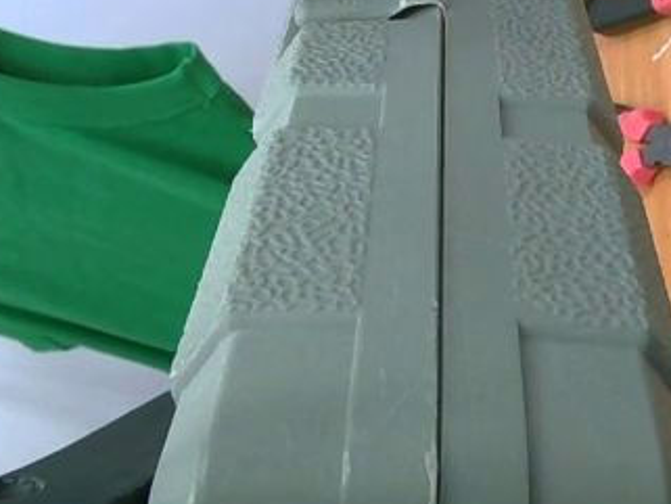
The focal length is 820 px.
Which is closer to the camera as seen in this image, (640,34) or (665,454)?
(665,454)

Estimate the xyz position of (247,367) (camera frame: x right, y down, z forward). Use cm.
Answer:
(-0.7, 0.9, 6.5)

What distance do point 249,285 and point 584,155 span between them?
37mm

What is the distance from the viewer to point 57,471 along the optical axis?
0.261 ft

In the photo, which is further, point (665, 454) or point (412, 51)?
point (412, 51)

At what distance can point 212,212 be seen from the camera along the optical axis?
50.9cm

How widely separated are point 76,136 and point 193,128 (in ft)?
0.207

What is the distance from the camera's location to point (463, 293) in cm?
6.8

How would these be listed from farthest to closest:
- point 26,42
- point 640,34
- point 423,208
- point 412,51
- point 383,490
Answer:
point 640,34 > point 26,42 > point 412,51 > point 423,208 > point 383,490

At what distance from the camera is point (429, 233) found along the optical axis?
7.4cm

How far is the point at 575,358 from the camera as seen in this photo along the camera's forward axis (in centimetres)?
6.3

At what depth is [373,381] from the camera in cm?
6.2

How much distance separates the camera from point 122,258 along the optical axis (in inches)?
21.64

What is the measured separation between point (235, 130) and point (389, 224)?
0.421m

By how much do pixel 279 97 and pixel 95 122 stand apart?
392mm

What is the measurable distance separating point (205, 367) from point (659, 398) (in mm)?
37

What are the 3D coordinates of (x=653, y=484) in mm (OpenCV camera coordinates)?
(22, 16, 56)

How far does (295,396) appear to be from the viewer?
0.062m

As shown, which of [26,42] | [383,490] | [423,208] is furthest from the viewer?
[26,42]

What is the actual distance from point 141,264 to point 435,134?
1.603ft

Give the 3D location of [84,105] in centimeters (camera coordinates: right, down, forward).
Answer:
(-13.4, -7.9, 45.7)

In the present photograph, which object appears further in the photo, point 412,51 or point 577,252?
point 412,51

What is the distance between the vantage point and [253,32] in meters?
0.884
